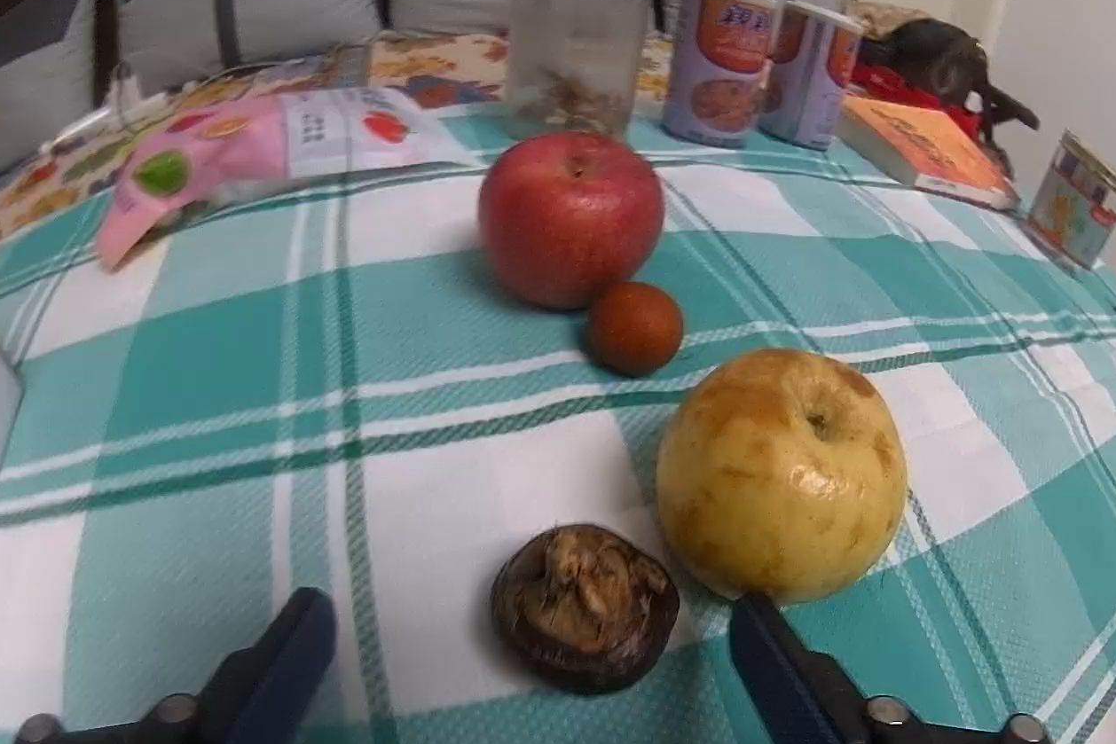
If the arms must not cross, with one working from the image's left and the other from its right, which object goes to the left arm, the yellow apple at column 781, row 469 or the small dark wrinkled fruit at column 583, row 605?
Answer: the small dark wrinkled fruit
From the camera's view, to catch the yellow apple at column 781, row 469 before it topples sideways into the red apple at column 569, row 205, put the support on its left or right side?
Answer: left
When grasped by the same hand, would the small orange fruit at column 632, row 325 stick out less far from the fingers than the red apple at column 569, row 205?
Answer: yes
